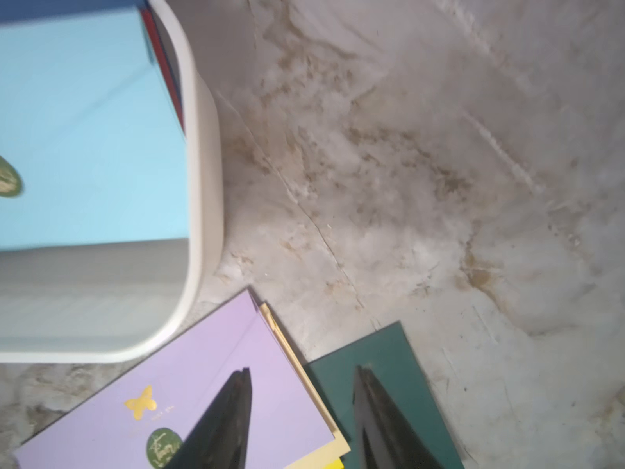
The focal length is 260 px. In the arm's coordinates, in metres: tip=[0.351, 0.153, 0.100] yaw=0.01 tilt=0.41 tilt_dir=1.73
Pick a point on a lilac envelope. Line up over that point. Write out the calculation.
Lilac envelope: pixel (100, 437)
Spot straight below the gripper: (311, 302)
Error right in the image ≈ -0.159 m
Error up in the image ≈ -0.101 m
Image right, in the arm's axes = (cos(yaw), sin(yaw)) = (cos(0.01), sin(0.01)) = (1.000, 0.010)
Image up, in the arm's axes = (-sin(yaw), cos(yaw)) = (-0.010, 1.000)
Move = error right × image right + error up × image up = -0.159 × (1.000, 0.010) + (-0.101) × (-0.010, 1.000) = (-0.158, -0.103) m
Goal = tip + move = (0.351, 0.153) + (-0.158, -0.103) = (0.193, 0.050) m
Distance to move = √((-0.158)² + (-0.103)²) = 0.189 m
Lined up to begin with (within 0.02 m)? 0.189 ≥ 0.02, so no
